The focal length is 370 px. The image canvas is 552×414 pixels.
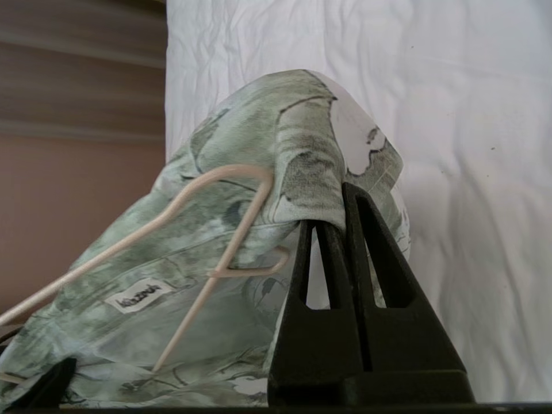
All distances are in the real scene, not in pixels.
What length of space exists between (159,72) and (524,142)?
1625 mm

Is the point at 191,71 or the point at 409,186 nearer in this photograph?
the point at 409,186

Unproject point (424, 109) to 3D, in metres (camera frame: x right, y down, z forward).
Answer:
(0.120, -0.079, 0.293)

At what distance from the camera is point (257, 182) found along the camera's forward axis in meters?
0.139

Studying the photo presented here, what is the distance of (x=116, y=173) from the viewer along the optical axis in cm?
157.3

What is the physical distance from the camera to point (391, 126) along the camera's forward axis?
1.062 ft

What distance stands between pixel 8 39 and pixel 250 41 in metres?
1.171

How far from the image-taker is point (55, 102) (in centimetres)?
141.6

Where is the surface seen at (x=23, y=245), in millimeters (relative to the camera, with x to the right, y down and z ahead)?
(-900, 140, 1422)

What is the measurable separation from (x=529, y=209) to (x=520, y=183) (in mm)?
18

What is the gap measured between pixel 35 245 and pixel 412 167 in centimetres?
151.8

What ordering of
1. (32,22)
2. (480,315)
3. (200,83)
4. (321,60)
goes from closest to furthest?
1. (480,315)
2. (321,60)
3. (200,83)
4. (32,22)

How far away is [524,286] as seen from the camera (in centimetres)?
22.0

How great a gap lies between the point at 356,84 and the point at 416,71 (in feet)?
0.249

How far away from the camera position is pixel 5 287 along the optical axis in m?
1.406

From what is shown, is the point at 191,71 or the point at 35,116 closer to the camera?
the point at 191,71

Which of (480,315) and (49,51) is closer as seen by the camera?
(480,315)

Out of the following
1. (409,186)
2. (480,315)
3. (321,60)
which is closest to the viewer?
(480,315)

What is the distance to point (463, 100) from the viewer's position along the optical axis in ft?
0.855

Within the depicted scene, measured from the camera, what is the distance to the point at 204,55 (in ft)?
2.315

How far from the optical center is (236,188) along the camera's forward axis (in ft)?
0.469

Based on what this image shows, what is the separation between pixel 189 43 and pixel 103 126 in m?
0.904

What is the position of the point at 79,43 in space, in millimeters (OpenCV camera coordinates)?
(-712, -596, 1431)
